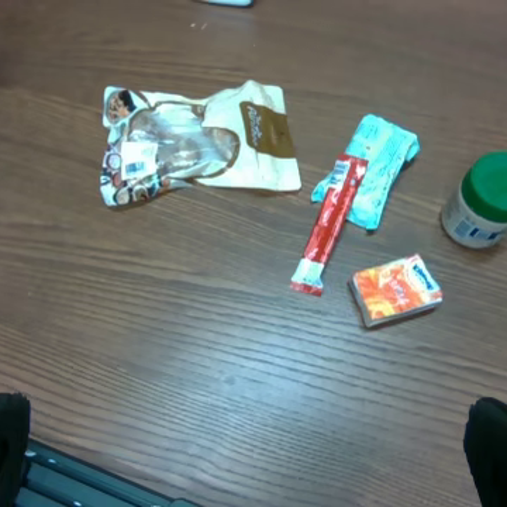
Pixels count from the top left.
Is my end effector aligned on the red stick packet at (348, 171) inside 2 in? Format: JSON
=> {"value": false}
What's the along-axis gap between the gripper tips and the red stick packet at (348, 171) in inches? Format: JSON
=> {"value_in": 16.4}
